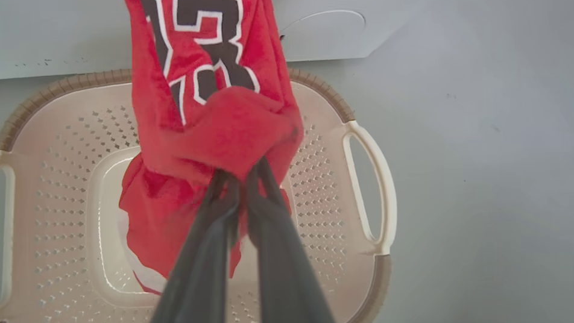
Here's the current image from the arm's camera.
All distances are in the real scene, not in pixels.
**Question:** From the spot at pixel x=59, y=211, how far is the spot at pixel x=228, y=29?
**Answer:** 9.9 in

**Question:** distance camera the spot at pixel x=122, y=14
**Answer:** 9.7 in

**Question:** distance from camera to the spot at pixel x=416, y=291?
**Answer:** 17.2 in

